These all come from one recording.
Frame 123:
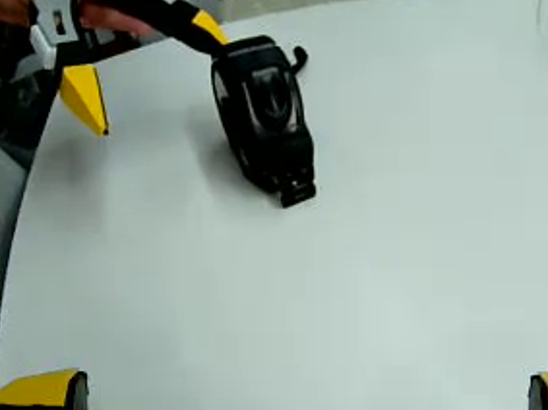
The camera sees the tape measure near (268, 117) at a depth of 24 cm.
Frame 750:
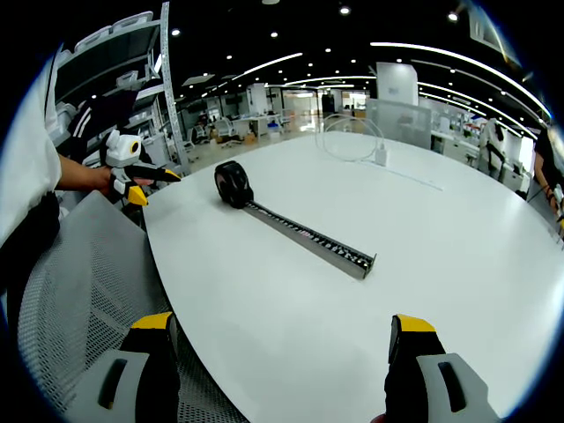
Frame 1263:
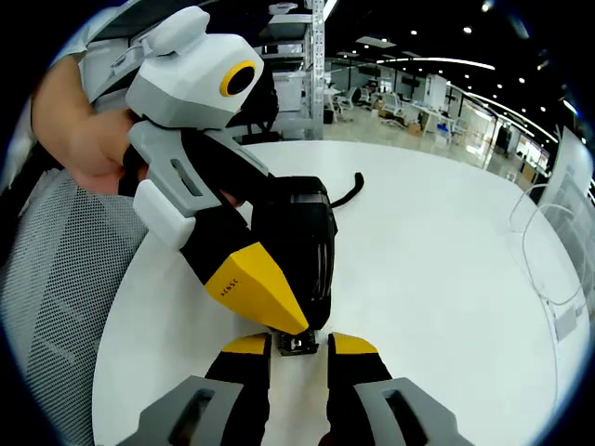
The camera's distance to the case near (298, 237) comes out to 10 cm.
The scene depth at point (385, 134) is 300 cm.
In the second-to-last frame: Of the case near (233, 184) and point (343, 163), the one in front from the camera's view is the case near (233, 184).
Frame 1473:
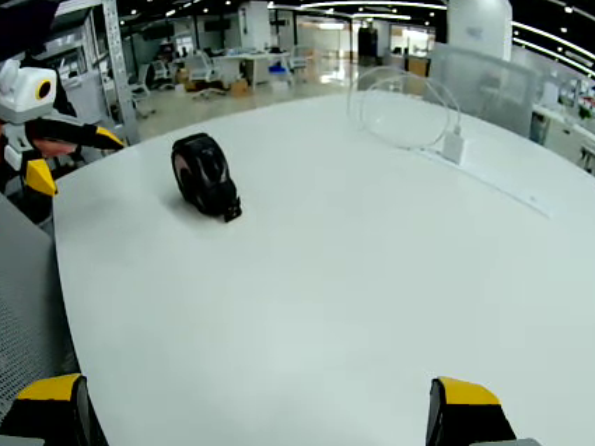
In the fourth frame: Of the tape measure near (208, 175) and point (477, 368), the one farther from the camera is the tape measure near (208, 175).
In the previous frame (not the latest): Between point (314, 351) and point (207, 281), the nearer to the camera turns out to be point (207, 281).
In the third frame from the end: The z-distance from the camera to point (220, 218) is 33 cm.
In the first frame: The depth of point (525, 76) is 35 cm.
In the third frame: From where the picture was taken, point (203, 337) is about 13 cm away.
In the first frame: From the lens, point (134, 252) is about 25 cm away.
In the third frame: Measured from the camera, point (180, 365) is 11 cm away.
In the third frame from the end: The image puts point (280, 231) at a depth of 28 cm.
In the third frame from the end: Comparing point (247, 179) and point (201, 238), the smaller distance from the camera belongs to point (201, 238).
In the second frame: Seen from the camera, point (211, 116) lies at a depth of 500 cm.
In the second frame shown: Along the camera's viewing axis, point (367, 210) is 30 cm out.
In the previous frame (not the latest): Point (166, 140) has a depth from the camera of 7 cm.
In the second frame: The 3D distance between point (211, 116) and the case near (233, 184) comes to 622 cm.
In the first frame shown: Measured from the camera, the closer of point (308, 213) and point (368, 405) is point (368, 405).
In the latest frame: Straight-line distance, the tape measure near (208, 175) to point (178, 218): 6 cm.
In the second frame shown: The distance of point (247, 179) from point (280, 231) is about 13 cm.
